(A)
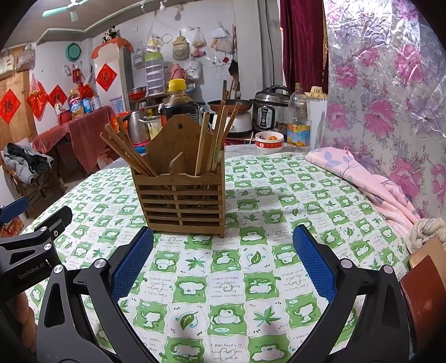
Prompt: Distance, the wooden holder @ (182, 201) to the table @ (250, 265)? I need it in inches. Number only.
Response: 5.6

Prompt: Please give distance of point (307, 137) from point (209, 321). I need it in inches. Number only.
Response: 27.5

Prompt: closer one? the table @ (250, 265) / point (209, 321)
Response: point (209, 321)

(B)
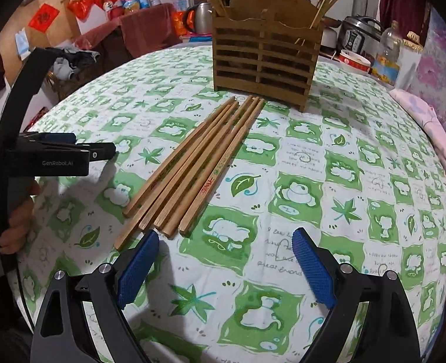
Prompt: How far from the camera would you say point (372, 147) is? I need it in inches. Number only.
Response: 6.8

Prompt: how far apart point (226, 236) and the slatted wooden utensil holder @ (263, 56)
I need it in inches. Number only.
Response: 8.5

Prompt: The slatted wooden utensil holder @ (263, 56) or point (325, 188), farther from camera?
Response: slatted wooden utensil holder @ (263, 56)

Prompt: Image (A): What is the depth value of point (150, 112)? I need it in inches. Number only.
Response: 77.3

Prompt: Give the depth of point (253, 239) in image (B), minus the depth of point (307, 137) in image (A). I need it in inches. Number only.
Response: -20.5

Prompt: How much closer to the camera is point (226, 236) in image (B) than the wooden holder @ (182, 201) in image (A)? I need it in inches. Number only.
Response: 5.5

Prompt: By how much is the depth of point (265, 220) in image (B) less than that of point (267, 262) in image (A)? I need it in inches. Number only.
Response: 3.9

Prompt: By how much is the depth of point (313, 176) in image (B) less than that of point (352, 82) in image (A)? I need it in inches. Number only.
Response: 8.6

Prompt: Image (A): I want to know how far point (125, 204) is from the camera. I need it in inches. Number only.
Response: 15.0

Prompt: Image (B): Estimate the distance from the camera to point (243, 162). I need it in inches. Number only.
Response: 6.3

